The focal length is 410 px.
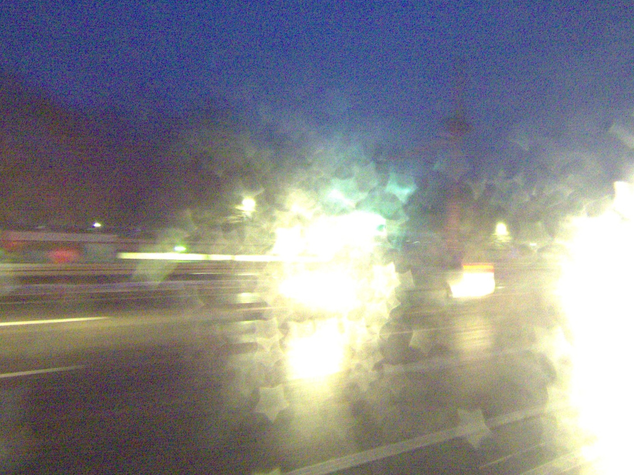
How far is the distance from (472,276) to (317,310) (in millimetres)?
3724

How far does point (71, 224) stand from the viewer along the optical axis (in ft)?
192

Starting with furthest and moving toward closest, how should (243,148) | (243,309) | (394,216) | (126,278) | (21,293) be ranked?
1. (394,216)
2. (243,148)
3. (126,278)
4. (21,293)
5. (243,309)

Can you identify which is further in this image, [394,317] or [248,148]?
[248,148]

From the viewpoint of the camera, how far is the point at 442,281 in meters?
8.48

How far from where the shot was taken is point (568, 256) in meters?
22.5

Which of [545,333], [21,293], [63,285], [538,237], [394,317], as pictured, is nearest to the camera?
[545,333]

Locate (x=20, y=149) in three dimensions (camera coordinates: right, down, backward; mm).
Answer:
(-22782, -6485, -33180)

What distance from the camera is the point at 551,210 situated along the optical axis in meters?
39.9

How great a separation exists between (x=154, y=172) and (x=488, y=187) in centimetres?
2980

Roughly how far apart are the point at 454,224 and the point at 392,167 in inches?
523

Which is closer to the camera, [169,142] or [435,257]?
[435,257]

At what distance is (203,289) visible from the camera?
12.3 metres

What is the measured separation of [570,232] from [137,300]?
1691 inches

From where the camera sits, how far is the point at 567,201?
40599mm

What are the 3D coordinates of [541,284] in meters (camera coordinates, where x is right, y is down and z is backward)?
(8.52, 1.71, -14.91)

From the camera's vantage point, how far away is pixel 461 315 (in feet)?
28.1

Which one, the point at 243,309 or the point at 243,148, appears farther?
the point at 243,148

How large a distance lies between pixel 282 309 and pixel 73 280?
7211 mm

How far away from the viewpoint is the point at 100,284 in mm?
11715

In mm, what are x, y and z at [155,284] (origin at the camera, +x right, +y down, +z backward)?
(-4590, 1286, -12029)

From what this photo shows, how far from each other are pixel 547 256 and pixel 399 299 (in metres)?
17.9

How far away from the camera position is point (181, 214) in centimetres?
3932
